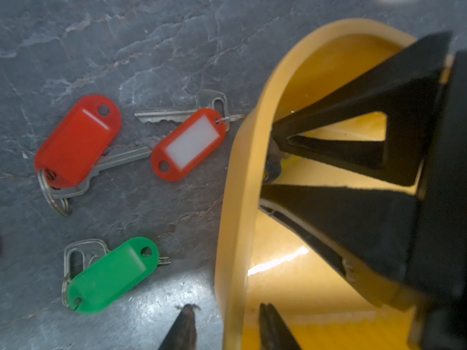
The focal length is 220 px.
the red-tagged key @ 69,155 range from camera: 10.8 cm
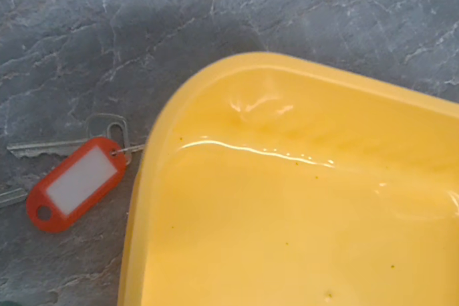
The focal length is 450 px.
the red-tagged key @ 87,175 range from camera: 19.9 cm
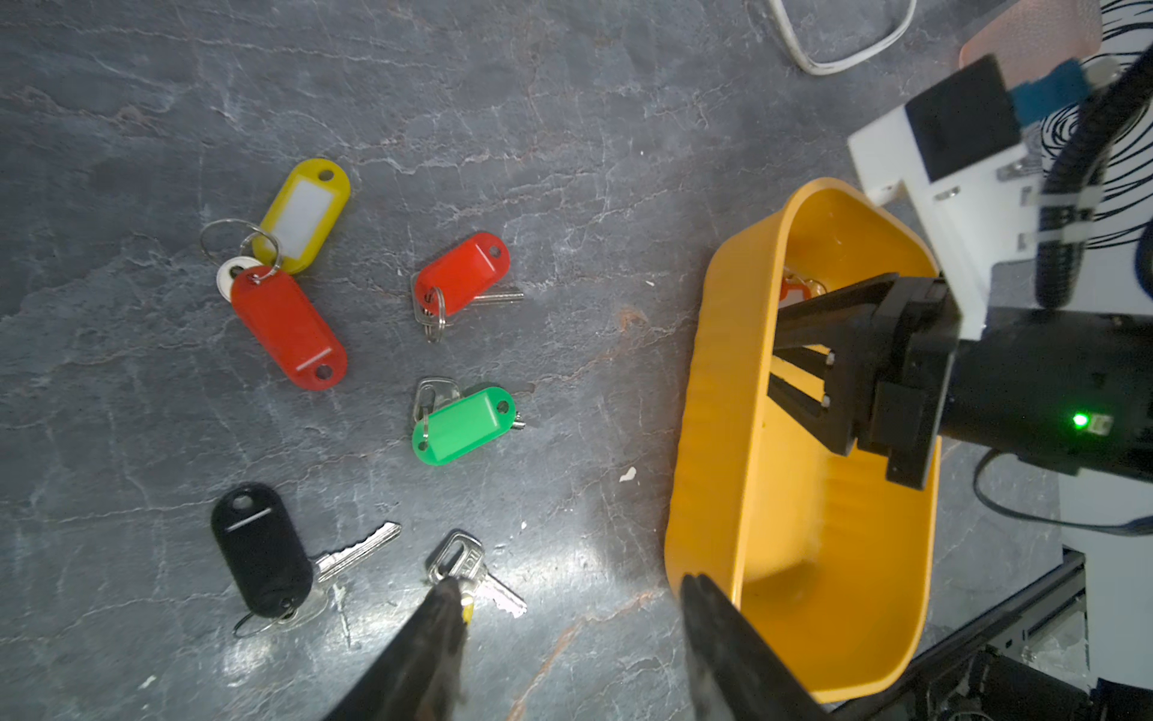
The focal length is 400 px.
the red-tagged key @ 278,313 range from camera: 15.2 cm
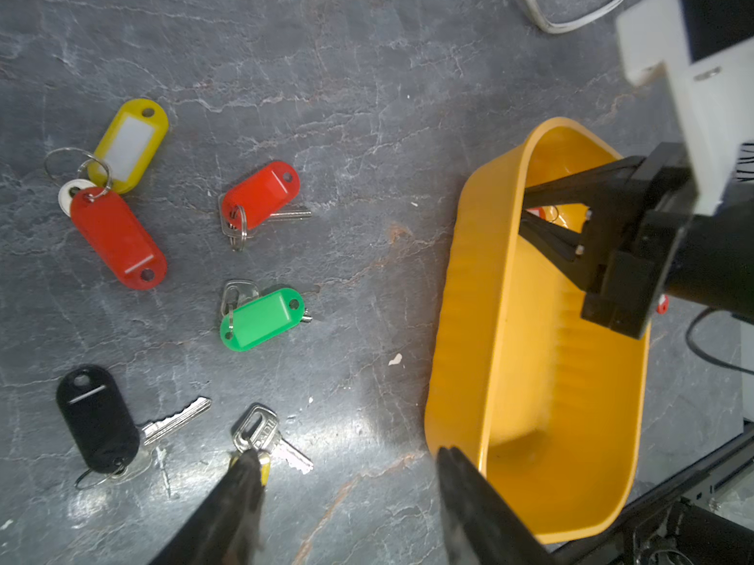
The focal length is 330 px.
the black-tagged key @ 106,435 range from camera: 15.1 cm
